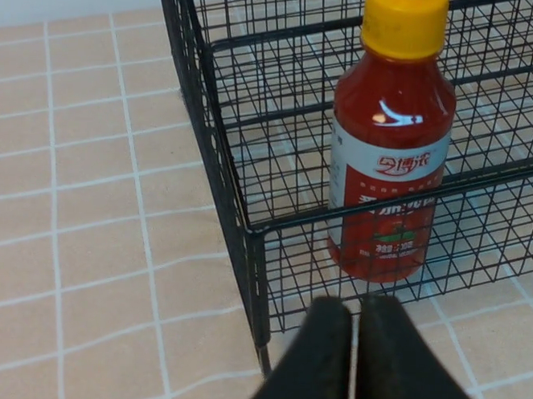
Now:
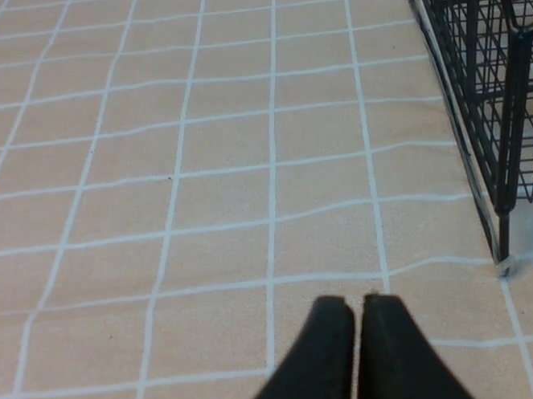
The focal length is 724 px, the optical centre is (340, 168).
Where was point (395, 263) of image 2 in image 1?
[177, 384]
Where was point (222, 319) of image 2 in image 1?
out of view
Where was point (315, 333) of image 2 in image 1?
on the gripper
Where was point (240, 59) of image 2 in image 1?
[20, 172]
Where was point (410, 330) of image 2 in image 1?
on the gripper
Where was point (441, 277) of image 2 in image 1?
[217, 393]
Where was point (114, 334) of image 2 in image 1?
out of view
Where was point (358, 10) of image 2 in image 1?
[136, 111]
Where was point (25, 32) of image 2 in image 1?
out of view
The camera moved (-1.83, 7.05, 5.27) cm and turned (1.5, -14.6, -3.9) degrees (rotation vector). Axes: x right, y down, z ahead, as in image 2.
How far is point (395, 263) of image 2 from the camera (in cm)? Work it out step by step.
In image 1: (177, 384)
Lens distortion: small
With the camera's turn undone = (177, 384) rotated by (-1.5, 14.6, 3.9) degrees = (349, 394)
Parallax in y = 394 - 263 = 131 px
Pixels from centre = 394 - 168 = 226 px
Depth = (focal length × move down - pixels from centre × move ahead) / parallax = (724 × 7.05 - 226 × 5.27) / 131 = (5104.2 - 1191.02) / 131 = 3913.18 / 131 = 29.9 cm
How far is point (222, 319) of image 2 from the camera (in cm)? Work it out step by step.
In image 1: out of view, so can't triangulate
Depth ≈ 28.8 cm
